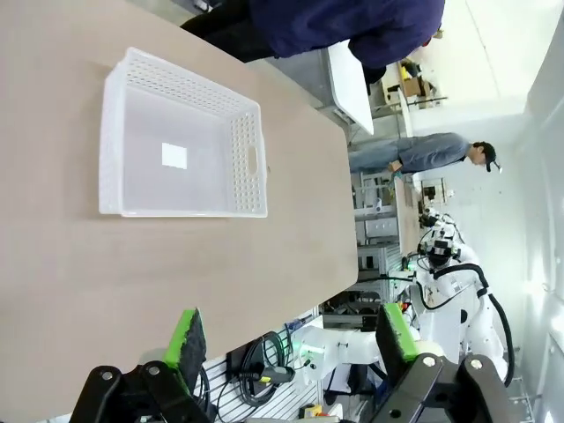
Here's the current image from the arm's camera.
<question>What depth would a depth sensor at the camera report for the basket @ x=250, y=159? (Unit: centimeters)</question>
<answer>57.0 centimetres from the camera.</answer>
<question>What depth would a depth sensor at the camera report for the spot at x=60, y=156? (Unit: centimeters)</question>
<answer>31.6 centimetres from the camera.</answer>
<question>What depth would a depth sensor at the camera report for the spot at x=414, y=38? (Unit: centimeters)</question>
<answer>74.9 centimetres from the camera.</answer>
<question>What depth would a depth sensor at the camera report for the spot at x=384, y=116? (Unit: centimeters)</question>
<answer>383.9 centimetres from the camera.</answer>
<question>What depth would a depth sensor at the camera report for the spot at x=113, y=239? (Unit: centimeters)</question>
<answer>37.6 centimetres from the camera.</answer>
